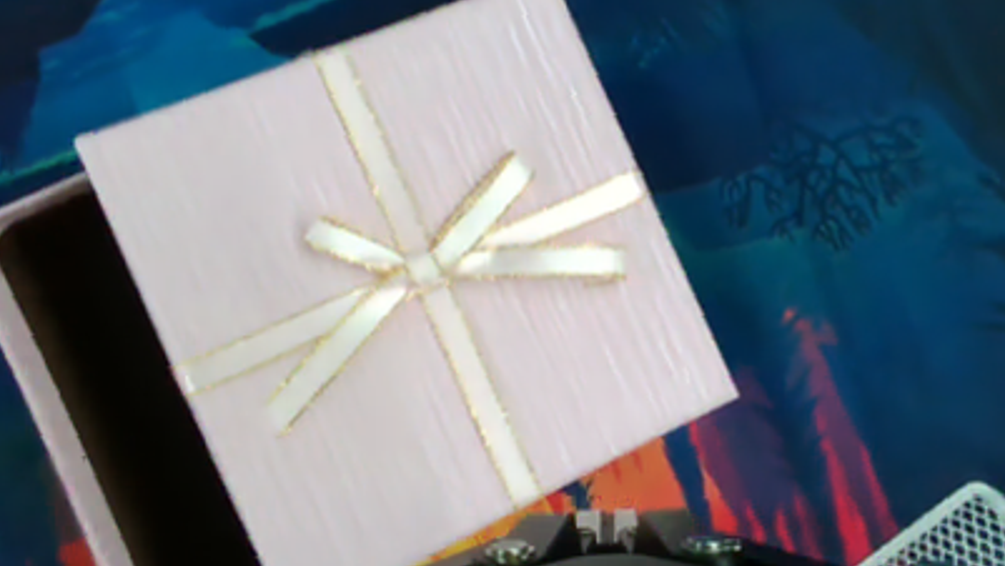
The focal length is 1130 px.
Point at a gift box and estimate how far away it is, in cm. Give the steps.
Position in the image: (68, 366)
Opposite edges: (47, 440), (636, 180)
Span in the image = √((636 − 47)² + (440 − 180)²) = 644 px
Actual span ≈ 20.1 cm
Depth = focal length × actual span ÷ span in the image = 1130 × 20.1 ÷ 644 = 35.3 cm
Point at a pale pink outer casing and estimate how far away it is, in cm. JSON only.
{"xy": [404, 264], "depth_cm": 33.6}
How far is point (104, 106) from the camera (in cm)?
41.8
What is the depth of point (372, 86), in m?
0.340
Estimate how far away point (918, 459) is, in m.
0.417
